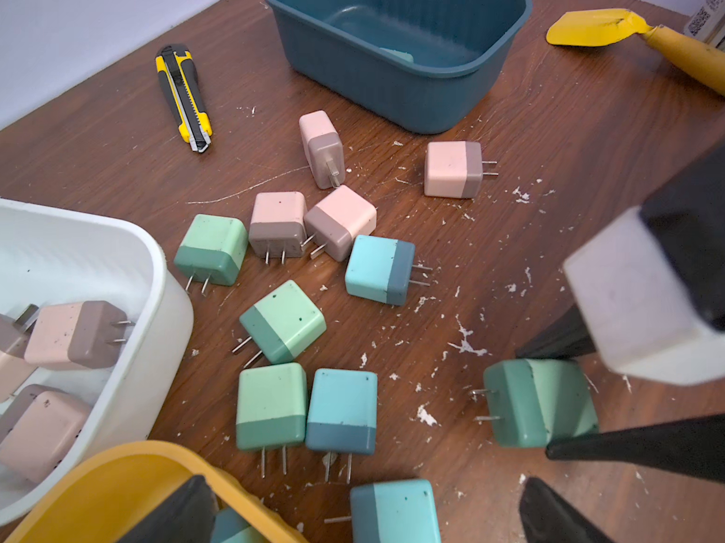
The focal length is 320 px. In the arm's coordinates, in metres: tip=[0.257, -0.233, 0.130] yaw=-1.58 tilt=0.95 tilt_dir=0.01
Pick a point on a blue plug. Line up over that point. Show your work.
Blue plug: at (394, 519)
Going straight down, the gripper lands at: (365, 482)
Offset right in the picture ≈ 0.015 m
Offset up in the picture ≈ -0.016 m
Picture right, in the arm's axes = (cos(yaw), sin(yaw)) = (cos(-1.58), sin(-1.58)) = (-0.009, -1.000)
Picture up, in the arm's axes = (-sin(yaw), cos(yaw)) = (1.000, -0.009)
Move = offset right × picture right + offset up × picture up = 0.015 × (-0.009, -1.000) + (-0.016) × (1.000, -0.009) = (-0.016, -0.015) m
New position = tip + move = (0.257, -0.233) + (-0.016, -0.015) = (0.241, -0.248) m
Length of the move = √((-0.016)² + (-0.015)²) = 0.022 m
Lined up already (within 0.02 m)? 0.022 ≥ 0.02, so no
